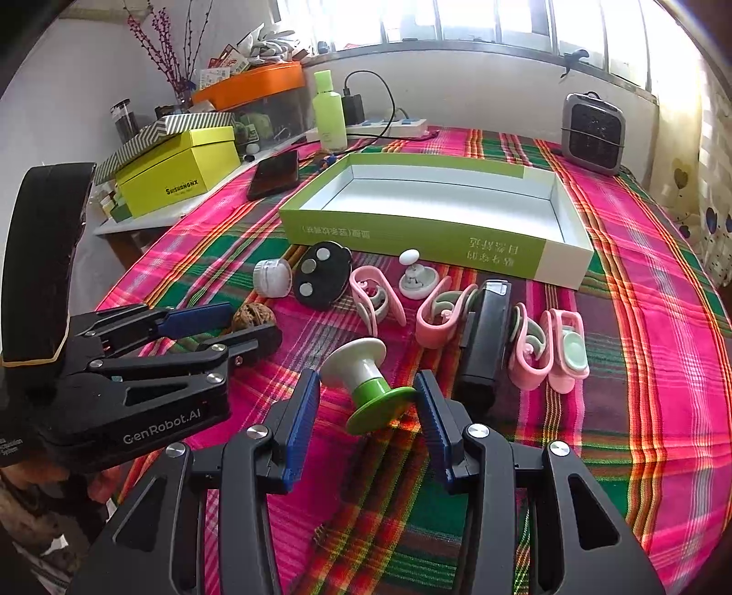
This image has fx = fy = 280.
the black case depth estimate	12.3cm
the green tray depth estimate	18.2cm
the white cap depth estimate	18.3cm
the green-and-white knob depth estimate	11.4cm
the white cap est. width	2.8cm
